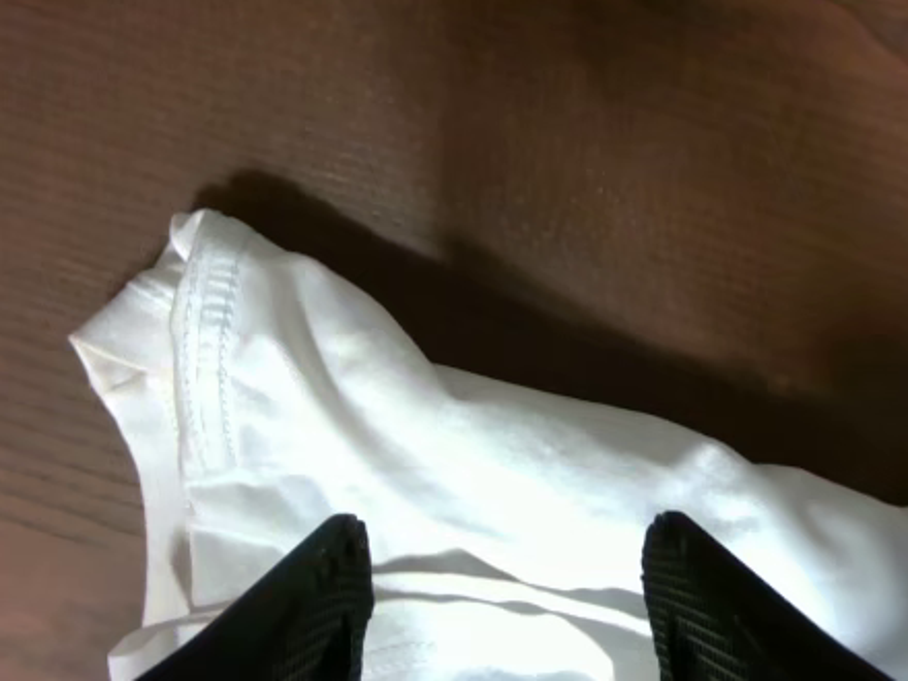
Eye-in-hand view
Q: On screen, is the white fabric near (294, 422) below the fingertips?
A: No.
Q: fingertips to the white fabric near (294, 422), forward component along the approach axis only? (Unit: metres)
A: 0.069 m.
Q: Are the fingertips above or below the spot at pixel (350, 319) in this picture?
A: Below.
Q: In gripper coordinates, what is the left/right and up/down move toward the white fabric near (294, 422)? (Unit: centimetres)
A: Left: 5.4 cm, then down: 2.8 cm.
